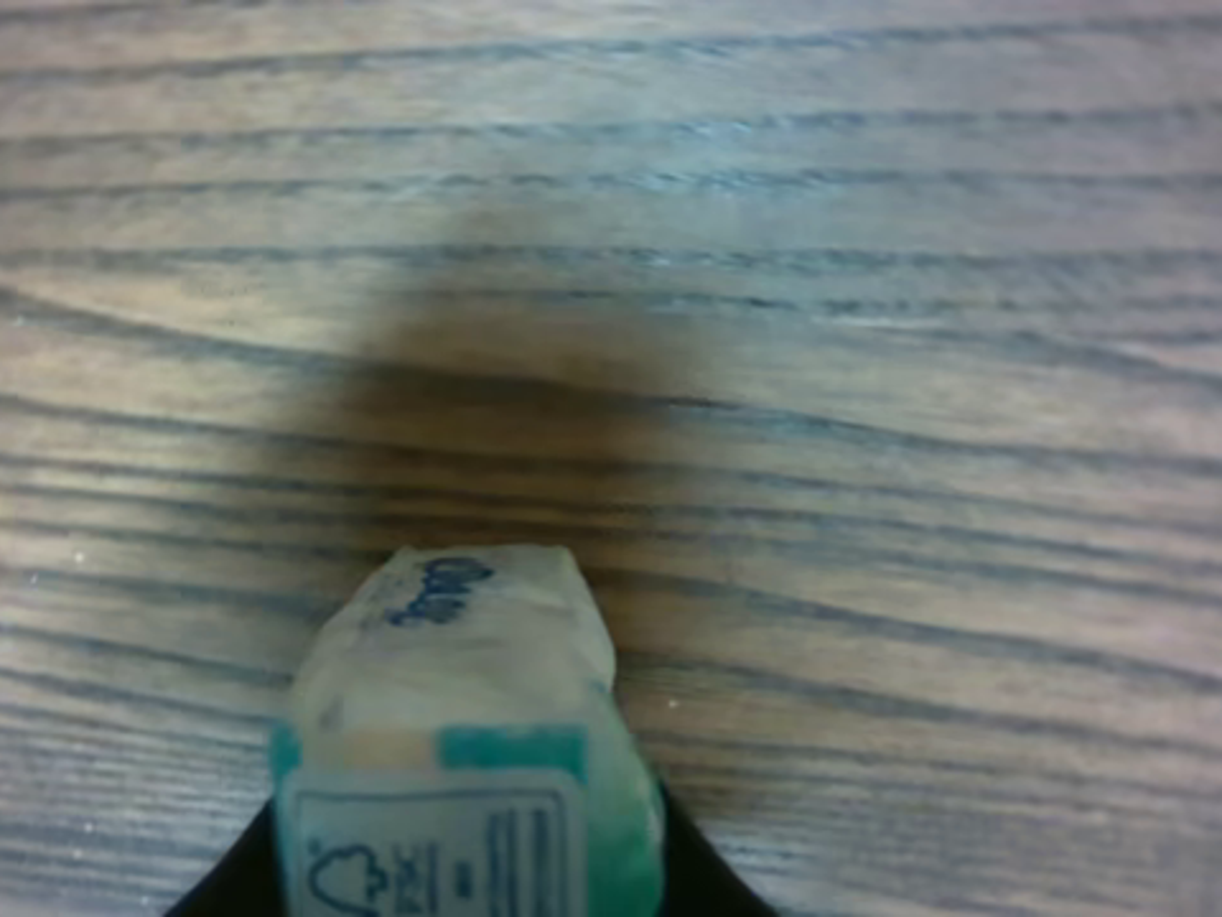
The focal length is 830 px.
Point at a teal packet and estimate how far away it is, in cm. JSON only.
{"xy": [469, 806], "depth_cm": 5.9}
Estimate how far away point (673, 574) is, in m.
0.10
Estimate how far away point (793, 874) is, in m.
0.10
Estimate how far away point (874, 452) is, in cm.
9.8
